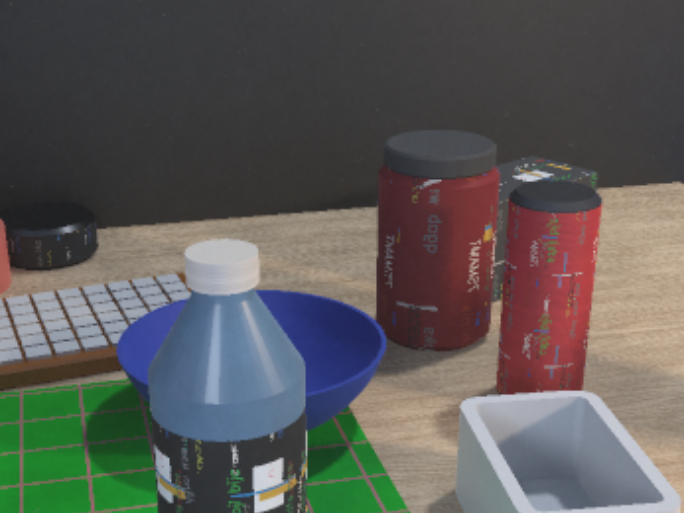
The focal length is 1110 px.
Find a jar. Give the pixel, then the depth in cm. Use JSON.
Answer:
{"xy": [436, 239], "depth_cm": 73.0}

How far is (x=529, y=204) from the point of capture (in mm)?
642

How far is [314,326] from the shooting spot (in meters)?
0.722

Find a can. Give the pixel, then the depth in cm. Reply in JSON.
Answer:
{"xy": [547, 287], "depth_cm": 65.0}

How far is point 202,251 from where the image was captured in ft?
1.468

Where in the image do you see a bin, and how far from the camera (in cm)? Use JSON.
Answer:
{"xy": [562, 474], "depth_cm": 60.4}

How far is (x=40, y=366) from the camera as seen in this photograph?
0.710 meters

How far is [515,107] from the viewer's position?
1.072m
